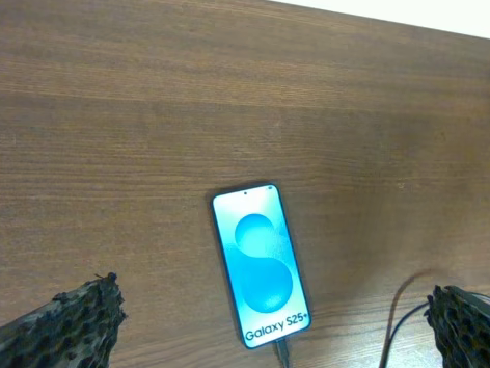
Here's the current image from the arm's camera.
Query: In the direction the gripper is pointing, how far off is the phone at (252,227) in cm?
Result: Estimated 22.7 centimeters.
Query: Which way is the phone at (252,227) from the gripper, left or right?
Result: Left, no doubt.
